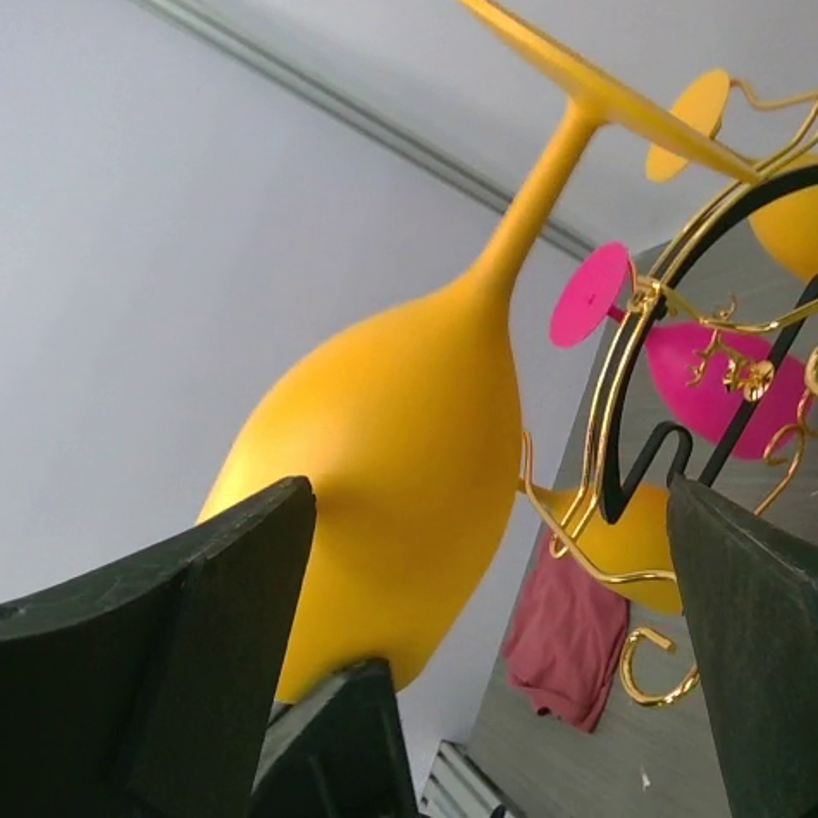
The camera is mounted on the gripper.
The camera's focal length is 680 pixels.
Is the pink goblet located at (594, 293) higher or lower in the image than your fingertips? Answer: higher
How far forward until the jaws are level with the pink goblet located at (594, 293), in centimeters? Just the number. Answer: 24.2
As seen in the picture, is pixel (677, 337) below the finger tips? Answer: no
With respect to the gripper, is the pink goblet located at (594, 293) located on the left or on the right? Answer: right
